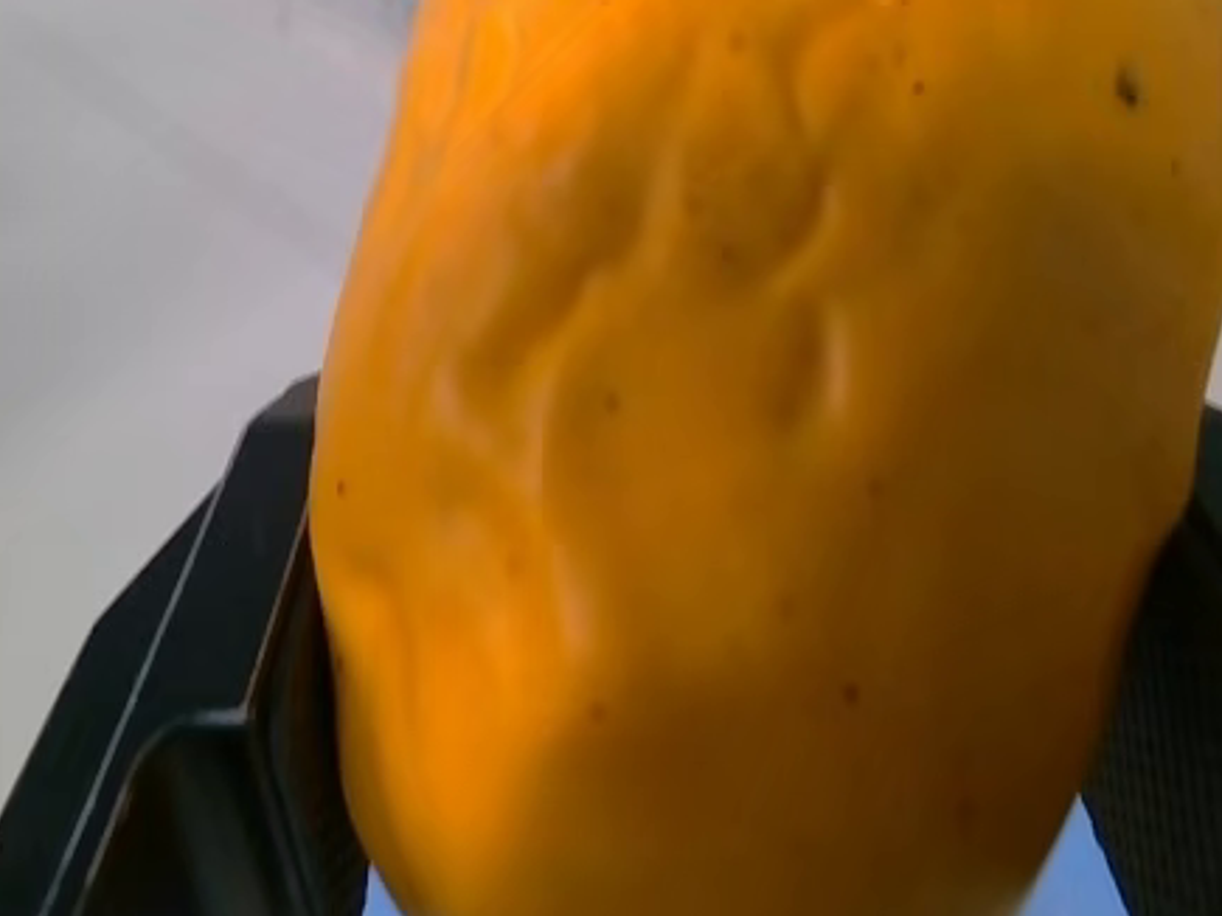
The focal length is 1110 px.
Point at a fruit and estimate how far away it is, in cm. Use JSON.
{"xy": [785, 321], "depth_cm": 5.4}
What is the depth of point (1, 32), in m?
0.44
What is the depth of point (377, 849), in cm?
6.2
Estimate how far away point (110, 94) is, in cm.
41.4
